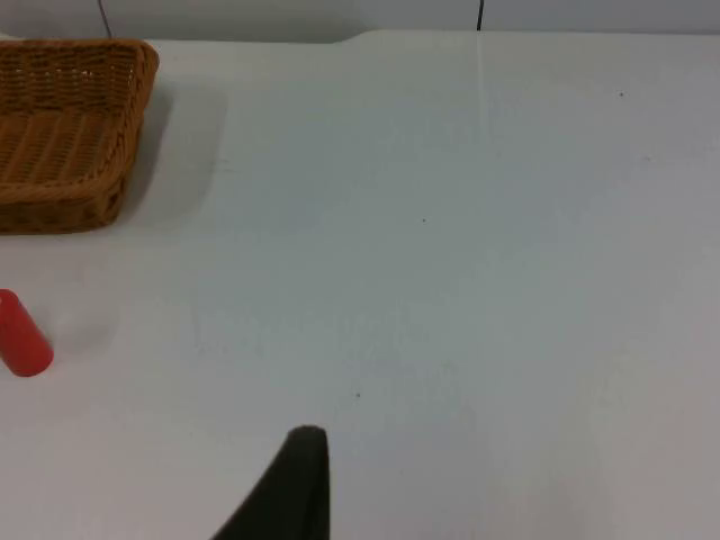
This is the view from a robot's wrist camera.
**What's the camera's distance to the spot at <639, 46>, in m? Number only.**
0.716

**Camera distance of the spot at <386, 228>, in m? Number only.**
0.540

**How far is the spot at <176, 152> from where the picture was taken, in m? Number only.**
0.610

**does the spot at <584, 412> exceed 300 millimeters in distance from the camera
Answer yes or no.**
yes

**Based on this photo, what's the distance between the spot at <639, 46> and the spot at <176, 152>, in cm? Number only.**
48.2

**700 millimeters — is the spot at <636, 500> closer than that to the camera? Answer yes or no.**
yes

